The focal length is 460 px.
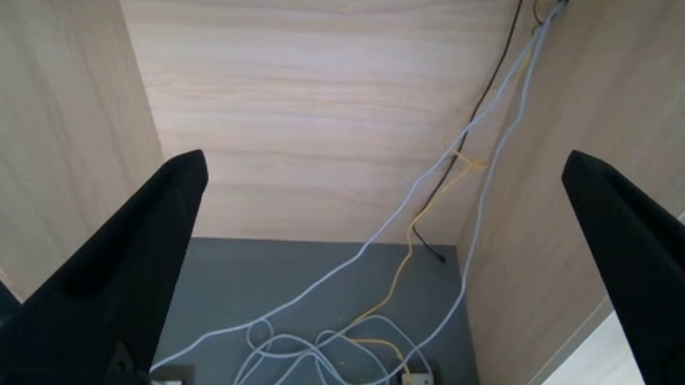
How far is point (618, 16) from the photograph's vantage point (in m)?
0.64

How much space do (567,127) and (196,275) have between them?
3.114ft

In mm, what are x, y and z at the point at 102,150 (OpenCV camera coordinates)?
(-402, -71, 812)

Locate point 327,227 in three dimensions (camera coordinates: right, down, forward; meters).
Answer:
(-0.035, 0.099, 1.295)

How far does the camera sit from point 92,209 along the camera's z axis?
2.605 ft

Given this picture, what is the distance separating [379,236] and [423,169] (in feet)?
0.85

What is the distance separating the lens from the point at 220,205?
1.23 meters

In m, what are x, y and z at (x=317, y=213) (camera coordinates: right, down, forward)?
(-0.060, 0.058, 1.255)

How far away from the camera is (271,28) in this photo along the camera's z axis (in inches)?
34.47

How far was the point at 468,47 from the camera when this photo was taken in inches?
35.26

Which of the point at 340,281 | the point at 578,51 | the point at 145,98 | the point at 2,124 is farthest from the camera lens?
the point at 340,281

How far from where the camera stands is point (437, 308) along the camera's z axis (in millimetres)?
1213

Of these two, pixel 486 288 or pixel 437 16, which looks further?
pixel 486 288

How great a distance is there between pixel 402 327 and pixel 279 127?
57.5 centimetres

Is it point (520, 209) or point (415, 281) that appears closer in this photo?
point (520, 209)

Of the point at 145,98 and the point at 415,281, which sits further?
the point at 415,281

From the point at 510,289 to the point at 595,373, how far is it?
219 mm

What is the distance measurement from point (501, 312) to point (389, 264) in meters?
0.35

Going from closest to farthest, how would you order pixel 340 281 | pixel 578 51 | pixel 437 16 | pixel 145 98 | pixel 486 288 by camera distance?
pixel 578 51, pixel 437 16, pixel 145 98, pixel 486 288, pixel 340 281

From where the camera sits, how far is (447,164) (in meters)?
1.10

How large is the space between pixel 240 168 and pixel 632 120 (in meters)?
0.82

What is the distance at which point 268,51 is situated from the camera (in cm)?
91.0

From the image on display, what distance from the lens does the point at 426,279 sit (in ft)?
4.13
